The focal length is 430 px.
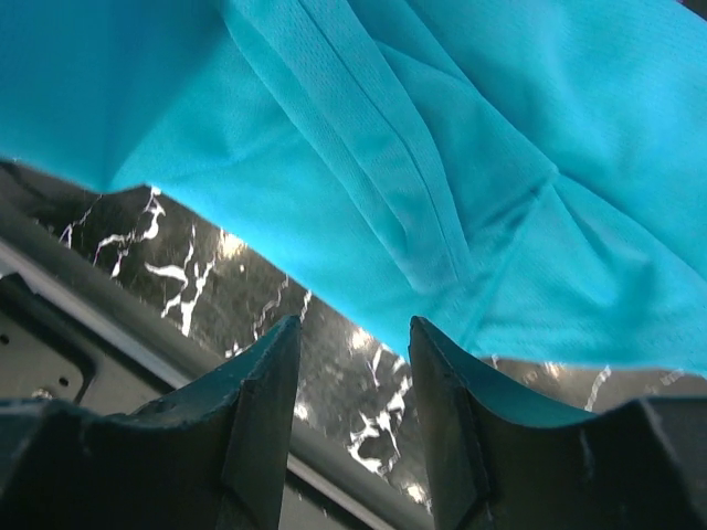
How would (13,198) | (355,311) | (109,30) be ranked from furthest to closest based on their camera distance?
1. (13,198)
2. (355,311)
3. (109,30)

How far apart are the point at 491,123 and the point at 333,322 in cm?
11.6

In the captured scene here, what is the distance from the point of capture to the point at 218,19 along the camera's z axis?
147 millimetres

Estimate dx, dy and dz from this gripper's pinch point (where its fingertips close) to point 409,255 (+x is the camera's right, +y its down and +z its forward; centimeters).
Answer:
(2.3, -2.5, 3.2)

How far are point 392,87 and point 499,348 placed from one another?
4.66 inches

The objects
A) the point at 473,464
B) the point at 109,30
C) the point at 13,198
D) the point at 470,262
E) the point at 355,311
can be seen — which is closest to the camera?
the point at 473,464

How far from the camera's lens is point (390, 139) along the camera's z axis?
15.4cm

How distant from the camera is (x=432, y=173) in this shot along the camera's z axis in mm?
159

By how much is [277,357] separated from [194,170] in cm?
10.2

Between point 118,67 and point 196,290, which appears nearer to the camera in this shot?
point 118,67

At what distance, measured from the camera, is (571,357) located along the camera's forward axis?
17.3 centimetres

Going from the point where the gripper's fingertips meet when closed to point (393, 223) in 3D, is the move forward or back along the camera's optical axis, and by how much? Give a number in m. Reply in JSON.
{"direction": "forward", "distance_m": 0.026}

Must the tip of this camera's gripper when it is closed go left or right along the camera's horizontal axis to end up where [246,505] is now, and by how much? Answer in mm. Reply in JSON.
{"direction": "left", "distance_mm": 19}

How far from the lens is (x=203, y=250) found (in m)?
0.21

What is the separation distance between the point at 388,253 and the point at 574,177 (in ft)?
0.26

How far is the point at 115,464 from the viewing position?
0.04 m

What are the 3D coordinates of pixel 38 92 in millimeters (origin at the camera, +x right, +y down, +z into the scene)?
(-85, -47, 113)

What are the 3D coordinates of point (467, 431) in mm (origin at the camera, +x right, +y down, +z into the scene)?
(18, 27, 71)

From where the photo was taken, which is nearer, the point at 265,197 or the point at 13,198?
the point at 265,197

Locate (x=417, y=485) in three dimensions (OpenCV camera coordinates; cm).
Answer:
(3.2, 11.7, 23.4)

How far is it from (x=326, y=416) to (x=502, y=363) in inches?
3.76

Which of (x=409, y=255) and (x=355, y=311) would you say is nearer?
(x=409, y=255)

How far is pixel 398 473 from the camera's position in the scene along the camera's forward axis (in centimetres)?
23.4

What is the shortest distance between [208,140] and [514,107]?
11.5cm

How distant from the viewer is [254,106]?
0.16 meters

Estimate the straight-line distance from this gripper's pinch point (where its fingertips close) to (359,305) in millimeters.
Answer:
52

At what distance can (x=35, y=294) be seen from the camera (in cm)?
24.4
